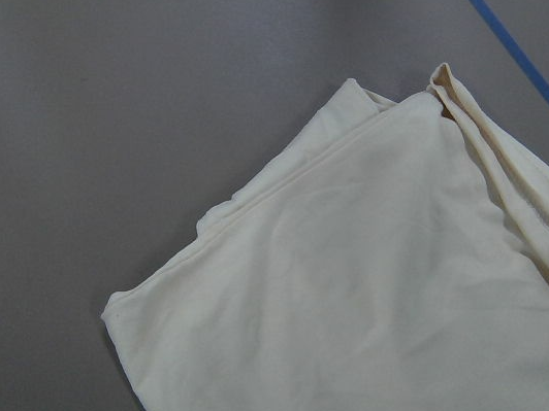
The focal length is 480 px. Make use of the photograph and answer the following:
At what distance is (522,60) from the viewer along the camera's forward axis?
0.33m

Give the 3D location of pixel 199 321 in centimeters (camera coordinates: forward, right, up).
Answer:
(26.4, -4.1, -6.4)

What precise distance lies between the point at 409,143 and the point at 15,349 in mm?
256

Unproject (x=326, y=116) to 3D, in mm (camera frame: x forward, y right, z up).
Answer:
(311, 34, 58)

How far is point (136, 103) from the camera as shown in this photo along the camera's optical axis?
1.020ft

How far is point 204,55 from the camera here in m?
0.33

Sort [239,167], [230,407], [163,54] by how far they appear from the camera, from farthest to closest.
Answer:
1. [163,54]
2. [239,167]
3. [230,407]

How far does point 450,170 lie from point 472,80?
73 millimetres

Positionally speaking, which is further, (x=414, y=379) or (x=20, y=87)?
(x=20, y=87)

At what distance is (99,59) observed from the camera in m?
0.32

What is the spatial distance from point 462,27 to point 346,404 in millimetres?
270

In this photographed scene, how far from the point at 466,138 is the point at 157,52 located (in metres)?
0.21

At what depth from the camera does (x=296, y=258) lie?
27.6 centimetres

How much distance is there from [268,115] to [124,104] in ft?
0.30

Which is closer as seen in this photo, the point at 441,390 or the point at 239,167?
the point at 441,390

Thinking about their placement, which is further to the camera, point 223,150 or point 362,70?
point 362,70

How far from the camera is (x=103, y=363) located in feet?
0.84

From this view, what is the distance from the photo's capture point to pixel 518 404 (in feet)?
0.83

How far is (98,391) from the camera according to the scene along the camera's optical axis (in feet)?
0.82

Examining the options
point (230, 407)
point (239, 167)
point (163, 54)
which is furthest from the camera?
point (163, 54)

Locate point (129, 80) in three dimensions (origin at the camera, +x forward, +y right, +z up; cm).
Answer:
(31.6, -9.4, 8.1)

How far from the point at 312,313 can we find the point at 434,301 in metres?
0.07

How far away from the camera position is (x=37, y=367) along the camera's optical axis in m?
0.25
